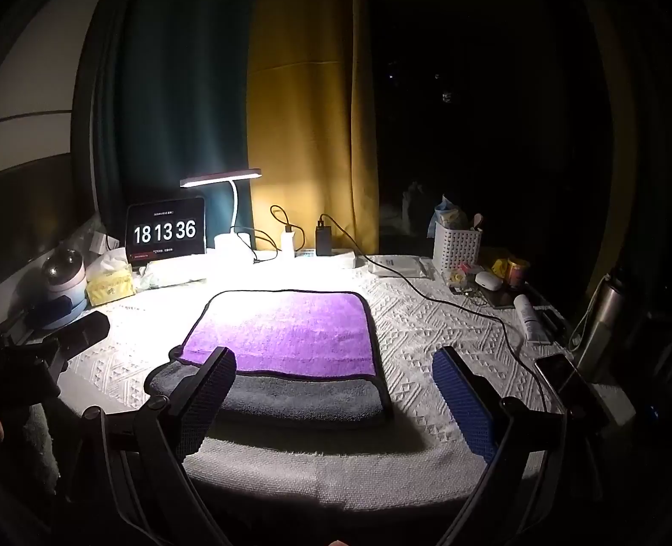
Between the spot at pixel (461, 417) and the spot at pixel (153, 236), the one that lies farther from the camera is the spot at pixel (153, 236).
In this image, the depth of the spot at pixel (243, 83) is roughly 0.51 m.
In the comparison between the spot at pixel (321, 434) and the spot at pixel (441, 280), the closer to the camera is the spot at pixel (321, 434).
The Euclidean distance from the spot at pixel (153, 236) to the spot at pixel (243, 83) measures 0.47 m.
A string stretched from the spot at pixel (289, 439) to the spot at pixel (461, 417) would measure 0.22 m.
